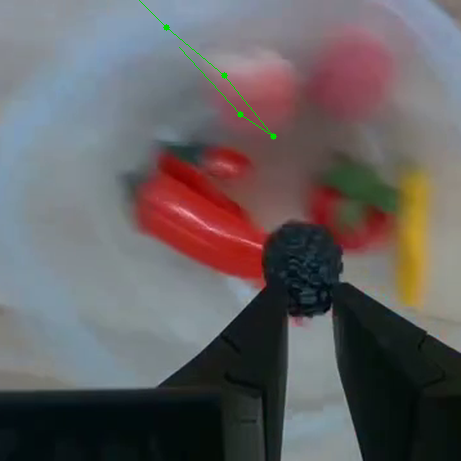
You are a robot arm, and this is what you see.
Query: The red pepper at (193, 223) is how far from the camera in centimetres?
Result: 15.4 centimeters
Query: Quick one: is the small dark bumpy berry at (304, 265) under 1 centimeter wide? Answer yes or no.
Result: No
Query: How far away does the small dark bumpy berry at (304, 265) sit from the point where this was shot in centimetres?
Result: 11.3 centimeters
